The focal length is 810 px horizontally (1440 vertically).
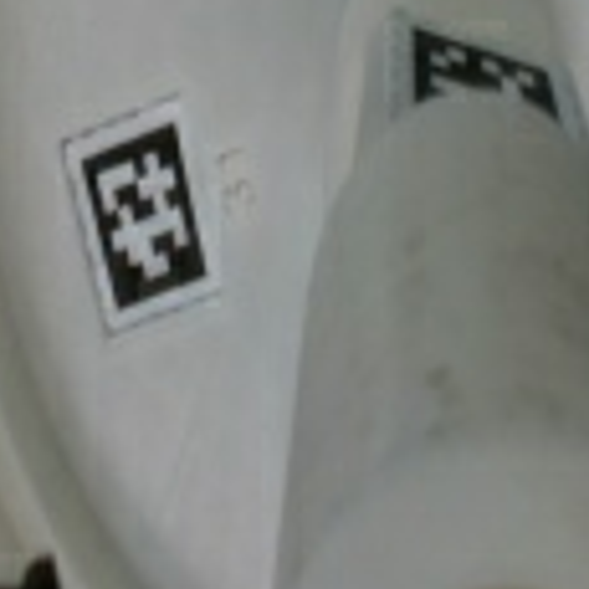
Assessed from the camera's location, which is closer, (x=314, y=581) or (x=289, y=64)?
(x=314, y=581)

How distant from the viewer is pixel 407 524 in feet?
0.215

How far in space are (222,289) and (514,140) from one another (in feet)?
0.310

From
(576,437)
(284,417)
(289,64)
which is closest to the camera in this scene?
(576,437)

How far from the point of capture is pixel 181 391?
0.182 m

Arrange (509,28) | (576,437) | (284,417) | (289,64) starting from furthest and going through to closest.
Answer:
(284,417), (289,64), (509,28), (576,437)

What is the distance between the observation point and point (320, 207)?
0.546 feet

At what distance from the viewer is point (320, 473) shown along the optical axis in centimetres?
7.4

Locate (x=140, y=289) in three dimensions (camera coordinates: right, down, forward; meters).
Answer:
(-0.033, -0.001, 0.176)

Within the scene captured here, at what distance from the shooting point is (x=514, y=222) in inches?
3.09

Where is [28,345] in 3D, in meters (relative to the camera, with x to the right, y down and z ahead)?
(-0.058, 0.006, 0.182)

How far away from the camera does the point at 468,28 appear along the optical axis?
4.76 inches

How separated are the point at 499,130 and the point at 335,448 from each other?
1.26 inches

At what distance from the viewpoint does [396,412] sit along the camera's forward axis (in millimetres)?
68

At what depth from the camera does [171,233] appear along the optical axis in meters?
0.172

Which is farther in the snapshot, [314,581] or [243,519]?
[243,519]

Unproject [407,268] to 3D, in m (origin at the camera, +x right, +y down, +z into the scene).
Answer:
(0.011, -0.001, 0.079)

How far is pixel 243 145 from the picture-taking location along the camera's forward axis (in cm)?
16.5

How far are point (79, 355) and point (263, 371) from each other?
0.133ft

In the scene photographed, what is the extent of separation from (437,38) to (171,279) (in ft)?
0.253

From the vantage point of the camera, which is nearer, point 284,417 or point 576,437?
point 576,437
